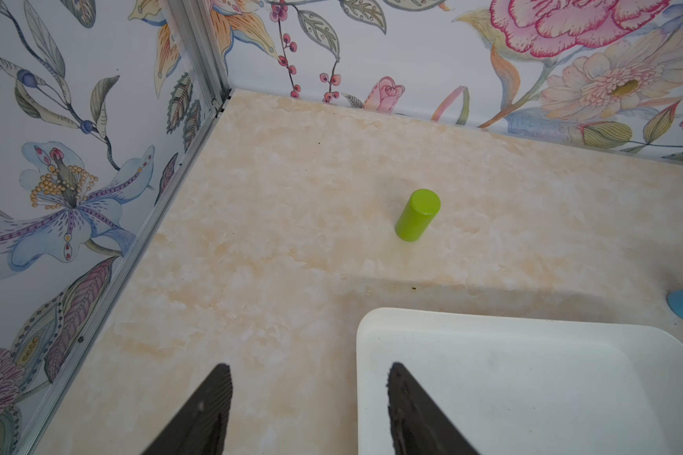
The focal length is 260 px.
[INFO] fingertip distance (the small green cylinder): 20.9 centimeters
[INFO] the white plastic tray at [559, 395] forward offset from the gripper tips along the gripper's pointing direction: 8.5 centimeters
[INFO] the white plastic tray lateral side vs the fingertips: right
